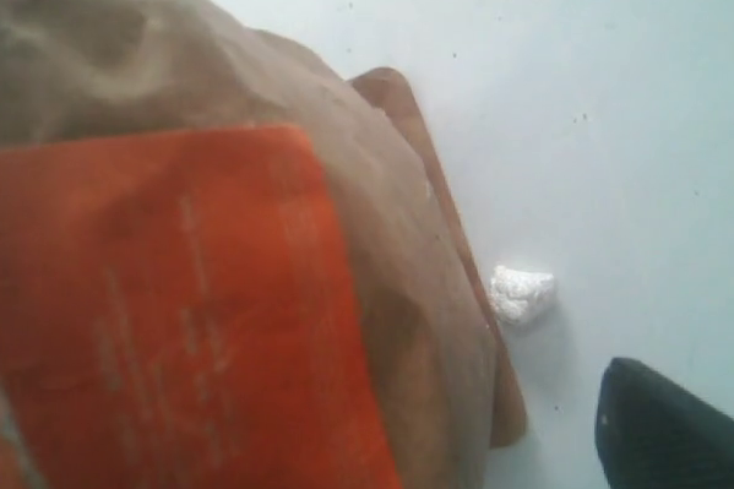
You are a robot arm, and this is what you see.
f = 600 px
For alignment with the crumb, what lateral step should the arm take in m? Number only. Count right as positive.
Answer:
0.051
What is the projected distance from the fingertips to the crumb along the approach direction in m? Number only.
Answer:
0.061
